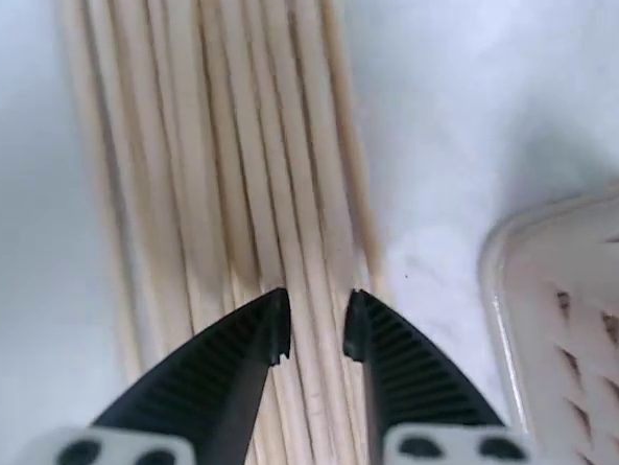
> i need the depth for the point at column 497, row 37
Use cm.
It's about 13.5 cm away.
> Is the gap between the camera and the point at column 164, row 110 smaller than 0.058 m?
no
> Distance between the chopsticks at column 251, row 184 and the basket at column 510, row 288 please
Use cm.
About 8.8 cm apart.
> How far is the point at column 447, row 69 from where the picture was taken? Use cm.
Estimated at 13.5 cm.
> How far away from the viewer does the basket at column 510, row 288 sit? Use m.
0.150 m from the camera.
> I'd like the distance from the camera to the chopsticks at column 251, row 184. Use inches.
Roughly 5.3 in.
